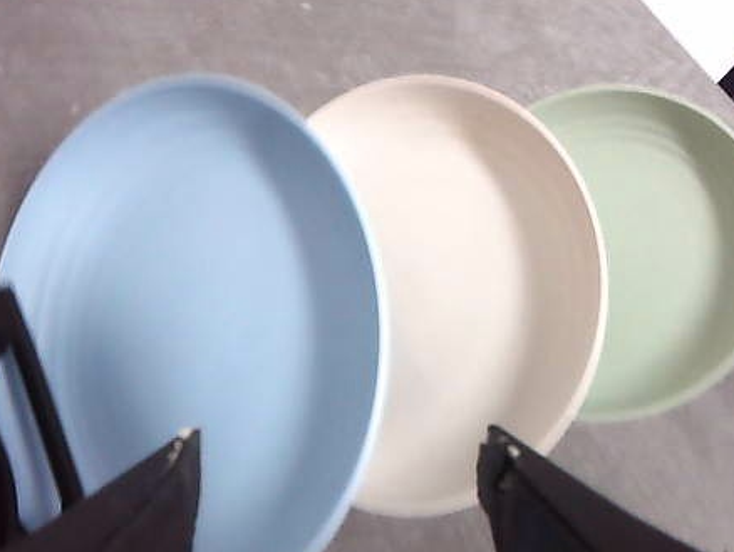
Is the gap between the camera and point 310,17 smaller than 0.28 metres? No
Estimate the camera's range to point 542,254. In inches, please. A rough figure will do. 13 inches
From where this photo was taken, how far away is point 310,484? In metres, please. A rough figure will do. 0.26 metres
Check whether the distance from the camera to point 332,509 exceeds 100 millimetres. Yes
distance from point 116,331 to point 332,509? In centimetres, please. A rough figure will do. 13 centimetres
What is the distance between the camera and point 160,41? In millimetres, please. 549 millimetres
